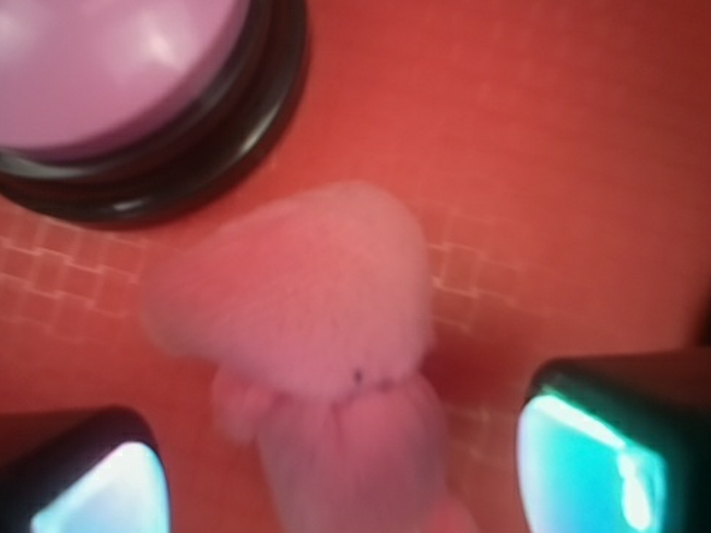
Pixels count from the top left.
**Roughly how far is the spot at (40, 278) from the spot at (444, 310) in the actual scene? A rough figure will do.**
approx 9 centimetres

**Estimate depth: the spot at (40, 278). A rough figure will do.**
I'd say 11 centimetres.

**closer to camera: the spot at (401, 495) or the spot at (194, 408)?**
The spot at (401, 495) is closer to the camera.

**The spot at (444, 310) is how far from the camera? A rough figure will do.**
The spot at (444, 310) sits about 11 centimetres away.

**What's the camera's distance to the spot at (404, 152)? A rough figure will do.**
Approximately 11 centimetres.

